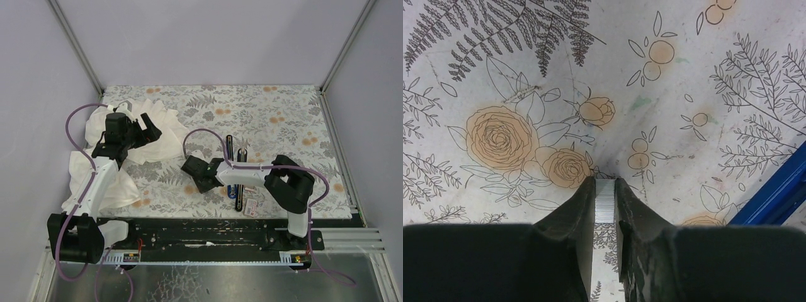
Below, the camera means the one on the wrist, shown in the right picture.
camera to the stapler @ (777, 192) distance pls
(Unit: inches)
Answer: about 6.0 in
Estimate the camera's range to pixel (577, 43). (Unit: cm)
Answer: about 11.9 cm
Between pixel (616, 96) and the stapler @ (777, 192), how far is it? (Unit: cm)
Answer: about 11.6 cm
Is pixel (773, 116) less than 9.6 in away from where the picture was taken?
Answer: yes
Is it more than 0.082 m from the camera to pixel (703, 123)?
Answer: yes
